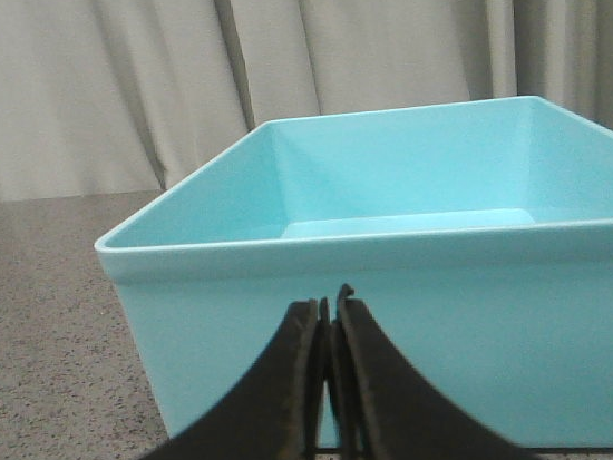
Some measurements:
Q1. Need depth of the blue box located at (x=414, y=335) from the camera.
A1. 206 millimetres or so.

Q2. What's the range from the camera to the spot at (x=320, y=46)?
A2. 650 millimetres.

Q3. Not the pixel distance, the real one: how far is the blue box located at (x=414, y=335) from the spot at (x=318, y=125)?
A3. They're about 314 millimetres apart.

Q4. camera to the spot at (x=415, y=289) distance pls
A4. I'd estimate 197 millimetres.

